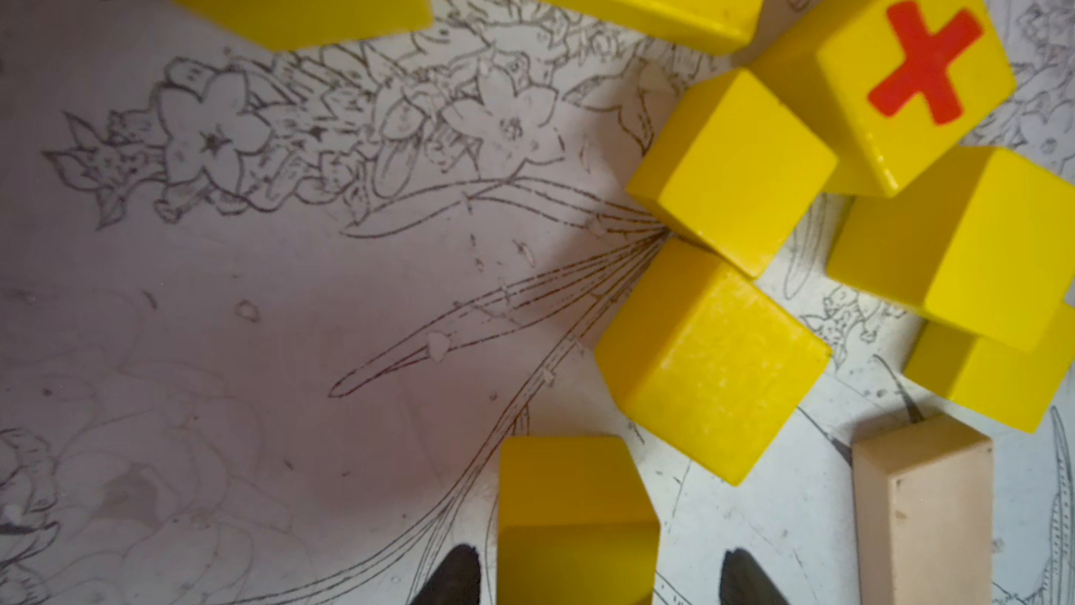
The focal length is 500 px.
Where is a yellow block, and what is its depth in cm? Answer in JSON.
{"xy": [576, 567], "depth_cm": 9.1}
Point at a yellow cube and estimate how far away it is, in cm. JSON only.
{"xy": [891, 70], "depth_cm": 8.2}
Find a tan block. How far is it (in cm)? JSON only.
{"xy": [921, 468], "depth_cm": 12.0}
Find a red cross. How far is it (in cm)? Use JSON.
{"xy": [931, 52], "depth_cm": 8.2}
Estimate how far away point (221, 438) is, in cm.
10.4
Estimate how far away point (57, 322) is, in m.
0.094
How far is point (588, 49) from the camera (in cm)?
10.0
